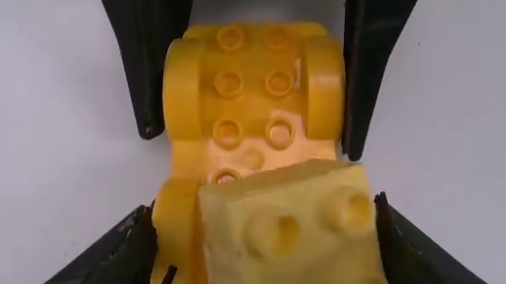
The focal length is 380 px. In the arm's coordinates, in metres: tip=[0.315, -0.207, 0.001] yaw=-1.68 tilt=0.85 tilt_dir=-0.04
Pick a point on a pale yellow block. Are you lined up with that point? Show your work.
Pale yellow block: at (294, 253)
Going straight down, the gripper lands at: (255, 227)
Gap right in the image ≈ 0.009 m
Gap up in the image ≈ -0.005 m
Image right, in the arm's axes = (cos(yaw), sin(yaw)) = (cos(-1.68), sin(-1.68)) = (-0.109, -0.994)
Image up, in the arm's axes = (-sin(yaw), cos(yaw)) = (0.994, -0.109)
Move = gap right · image right + gap up · image up = 0.009 · (-0.109, -0.994) + (-0.005) · (0.994, -0.109) = (-0.006, -0.008) m
Goal = tip + move = (0.315, -0.207) + (-0.006, -0.008) = (0.309, -0.215) m
Length of the move = √((-0.006)² + (-0.008)²) = 0.010 m
Lined up (within 0.02 m)? 0.010 < 0.02, so yes
